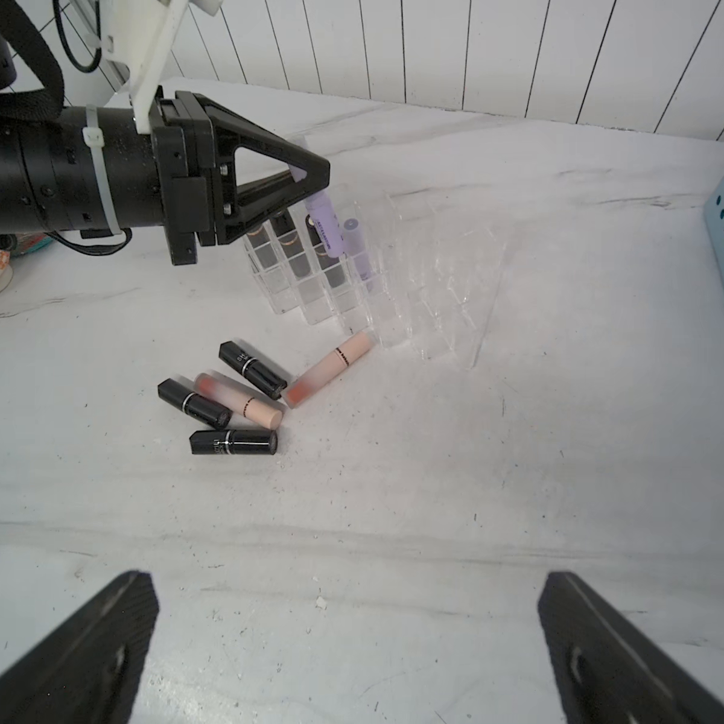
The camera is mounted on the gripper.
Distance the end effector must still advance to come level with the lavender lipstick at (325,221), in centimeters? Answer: around 26.4 centimeters
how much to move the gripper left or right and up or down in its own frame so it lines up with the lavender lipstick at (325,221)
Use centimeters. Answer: left by 1.9 centimeters, up by 3.8 centimeters
